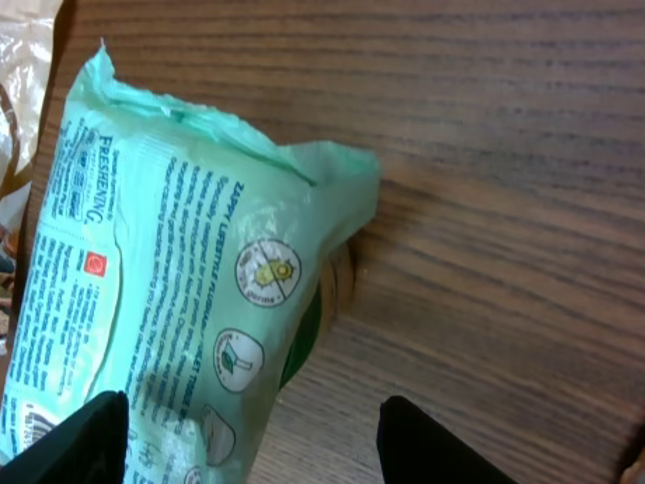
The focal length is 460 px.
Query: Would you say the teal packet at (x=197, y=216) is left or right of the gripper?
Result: left
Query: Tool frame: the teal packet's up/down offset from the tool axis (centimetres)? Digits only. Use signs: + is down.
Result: -3.9
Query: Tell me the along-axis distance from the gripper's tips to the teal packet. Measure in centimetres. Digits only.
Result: 1.5
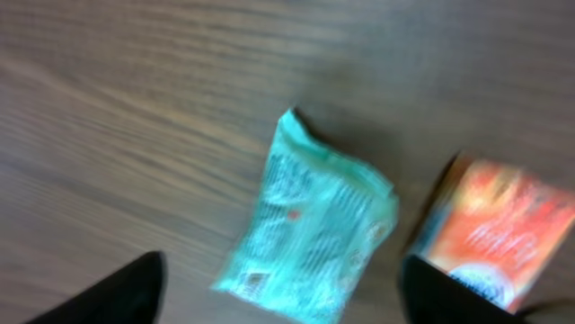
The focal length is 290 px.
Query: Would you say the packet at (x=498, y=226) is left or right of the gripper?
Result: right
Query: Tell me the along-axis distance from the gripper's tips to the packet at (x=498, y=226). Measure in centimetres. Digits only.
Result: 4.5
